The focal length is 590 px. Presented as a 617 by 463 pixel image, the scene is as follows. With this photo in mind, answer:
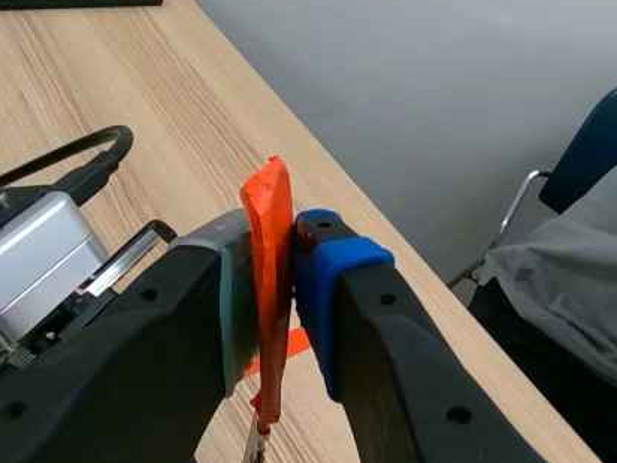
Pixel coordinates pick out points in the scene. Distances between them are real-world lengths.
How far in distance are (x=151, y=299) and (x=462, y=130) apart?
3.024 ft

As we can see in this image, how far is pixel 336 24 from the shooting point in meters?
0.862

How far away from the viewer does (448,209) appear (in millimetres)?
1071

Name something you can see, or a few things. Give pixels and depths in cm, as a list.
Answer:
- orange-red clip (265, 214): 10.7 cm

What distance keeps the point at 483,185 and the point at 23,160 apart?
0.754m

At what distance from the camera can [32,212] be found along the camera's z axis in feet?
0.545

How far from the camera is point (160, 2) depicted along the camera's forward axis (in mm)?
738

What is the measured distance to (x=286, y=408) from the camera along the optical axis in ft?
1.382

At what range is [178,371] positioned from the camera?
0.297ft

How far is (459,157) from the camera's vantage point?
990 millimetres

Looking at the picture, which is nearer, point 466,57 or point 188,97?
point 188,97

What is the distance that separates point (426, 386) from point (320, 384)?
38.1 cm

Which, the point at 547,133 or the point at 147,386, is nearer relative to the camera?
the point at 147,386

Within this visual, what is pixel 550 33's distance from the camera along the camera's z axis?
81.9 centimetres

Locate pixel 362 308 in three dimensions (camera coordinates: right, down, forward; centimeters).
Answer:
(0.8, 1.1, 8.8)

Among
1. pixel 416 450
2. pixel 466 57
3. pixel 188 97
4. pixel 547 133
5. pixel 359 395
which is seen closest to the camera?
pixel 416 450

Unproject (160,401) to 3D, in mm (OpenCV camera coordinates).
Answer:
(-21, 24, 86)

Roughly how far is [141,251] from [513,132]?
31.59 inches
